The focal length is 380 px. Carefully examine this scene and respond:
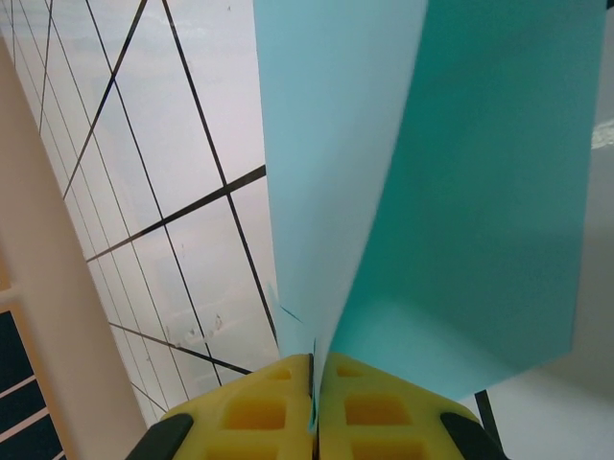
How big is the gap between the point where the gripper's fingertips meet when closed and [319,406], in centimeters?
2.8

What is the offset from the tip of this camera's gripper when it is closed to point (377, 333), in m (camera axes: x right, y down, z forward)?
(0.021, -0.003, 0.029)

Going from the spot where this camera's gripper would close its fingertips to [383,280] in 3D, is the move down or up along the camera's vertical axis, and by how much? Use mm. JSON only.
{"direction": "up", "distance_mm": 21}

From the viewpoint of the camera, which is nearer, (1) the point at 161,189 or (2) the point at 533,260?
(2) the point at 533,260

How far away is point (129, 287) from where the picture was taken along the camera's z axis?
15.62 inches

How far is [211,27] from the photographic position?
0.146 metres

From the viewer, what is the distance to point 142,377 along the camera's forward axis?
50.3 centimetres

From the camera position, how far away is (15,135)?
575 millimetres

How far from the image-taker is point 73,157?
425 millimetres

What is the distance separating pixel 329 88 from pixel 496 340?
3.18 inches

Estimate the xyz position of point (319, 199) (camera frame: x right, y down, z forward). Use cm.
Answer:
(0.4, -1.1, 12.7)

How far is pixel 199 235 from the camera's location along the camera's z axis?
216 mm

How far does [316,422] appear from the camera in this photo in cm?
6.3

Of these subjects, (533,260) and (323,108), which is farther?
(323,108)

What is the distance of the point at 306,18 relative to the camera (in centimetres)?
10.8

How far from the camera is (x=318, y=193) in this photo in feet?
0.413

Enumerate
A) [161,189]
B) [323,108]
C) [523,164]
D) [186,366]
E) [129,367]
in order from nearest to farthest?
[523,164] < [323,108] < [161,189] < [186,366] < [129,367]

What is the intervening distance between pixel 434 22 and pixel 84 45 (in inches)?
11.24

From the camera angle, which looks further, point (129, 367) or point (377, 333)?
point (129, 367)

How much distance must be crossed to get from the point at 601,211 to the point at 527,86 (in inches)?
1.07

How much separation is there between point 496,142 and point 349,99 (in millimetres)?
42

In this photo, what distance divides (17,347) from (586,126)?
699 millimetres

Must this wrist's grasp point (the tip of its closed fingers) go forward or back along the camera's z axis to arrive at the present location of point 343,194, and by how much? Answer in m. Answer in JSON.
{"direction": "forward", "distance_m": 0.024}

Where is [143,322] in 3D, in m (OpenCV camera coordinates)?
(-0.172, 0.093, 0.398)

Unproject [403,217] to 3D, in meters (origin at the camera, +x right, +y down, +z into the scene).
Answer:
(0.026, -0.005, 0.101)

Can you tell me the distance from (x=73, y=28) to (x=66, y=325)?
46.6 cm

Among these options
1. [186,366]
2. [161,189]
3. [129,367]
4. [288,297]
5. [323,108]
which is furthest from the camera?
[129,367]
